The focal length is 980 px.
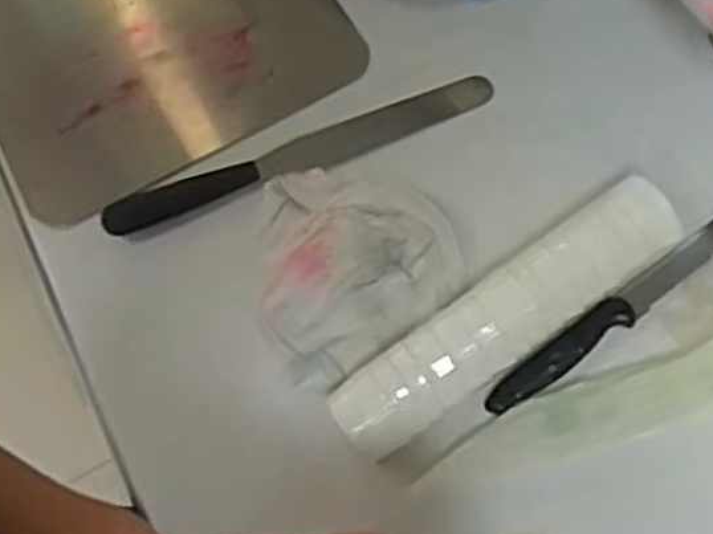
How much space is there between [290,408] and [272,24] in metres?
0.363

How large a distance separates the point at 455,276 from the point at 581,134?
0.525 ft

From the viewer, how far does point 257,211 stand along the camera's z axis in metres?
0.771

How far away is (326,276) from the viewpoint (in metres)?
0.711

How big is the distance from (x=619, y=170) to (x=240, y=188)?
0.978ft

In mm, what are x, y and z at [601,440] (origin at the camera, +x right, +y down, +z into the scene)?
(169, 118, 673)

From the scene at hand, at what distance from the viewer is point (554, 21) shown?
2.670 ft

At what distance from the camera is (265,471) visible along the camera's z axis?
687mm

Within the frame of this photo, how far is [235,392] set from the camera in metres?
0.687

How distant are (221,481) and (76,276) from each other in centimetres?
20.5

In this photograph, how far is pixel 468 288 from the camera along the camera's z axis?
0.699 m

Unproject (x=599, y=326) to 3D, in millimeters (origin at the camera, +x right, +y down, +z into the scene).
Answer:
(177, 43, 704)

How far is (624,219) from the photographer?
2.229ft

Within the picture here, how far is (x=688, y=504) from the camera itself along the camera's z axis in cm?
66.7

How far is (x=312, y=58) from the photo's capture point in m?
0.840

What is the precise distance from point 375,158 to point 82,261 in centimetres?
23.8

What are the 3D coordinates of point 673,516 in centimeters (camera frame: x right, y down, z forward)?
(21.7, 16.8, 66.6)
